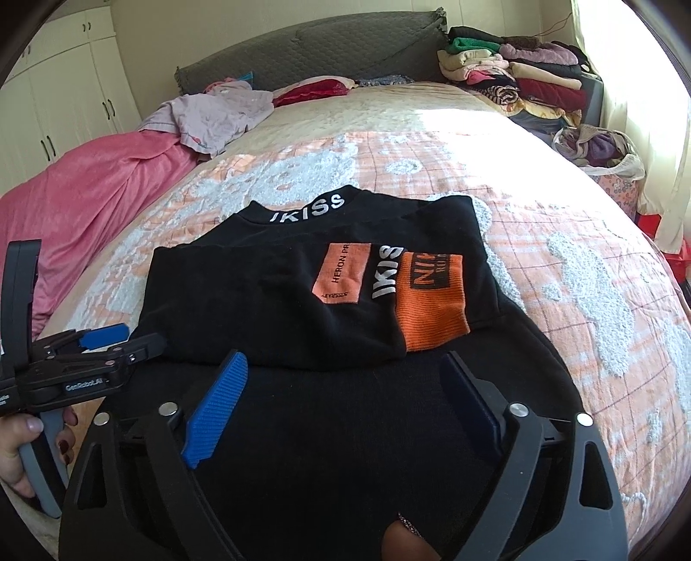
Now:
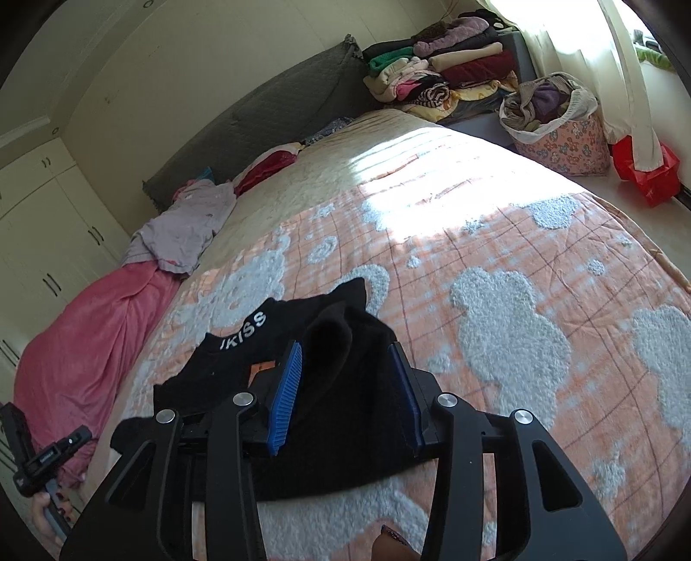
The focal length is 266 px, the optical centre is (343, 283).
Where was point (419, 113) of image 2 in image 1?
[486, 102]
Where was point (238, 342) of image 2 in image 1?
[300, 218]
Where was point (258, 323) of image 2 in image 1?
[334, 204]
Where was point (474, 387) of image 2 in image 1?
[581, 320]
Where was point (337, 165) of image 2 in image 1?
[403, 110]
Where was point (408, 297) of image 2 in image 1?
[512, 232]
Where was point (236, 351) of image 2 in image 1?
[297, 226]
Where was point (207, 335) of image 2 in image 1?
[250, 205]
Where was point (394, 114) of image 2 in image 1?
[461, 92]
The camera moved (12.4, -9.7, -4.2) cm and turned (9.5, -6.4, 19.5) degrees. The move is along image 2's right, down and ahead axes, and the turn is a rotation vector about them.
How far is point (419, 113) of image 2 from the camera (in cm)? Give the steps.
In image 1: (486, 102)
Lens distortion: too large to triangulate
Depth ≈ 118.9 cm
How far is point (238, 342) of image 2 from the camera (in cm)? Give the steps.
In image 1: (300, 218)
Lens distortion: too large to triangulate
Depth ≈ 36.3 cm
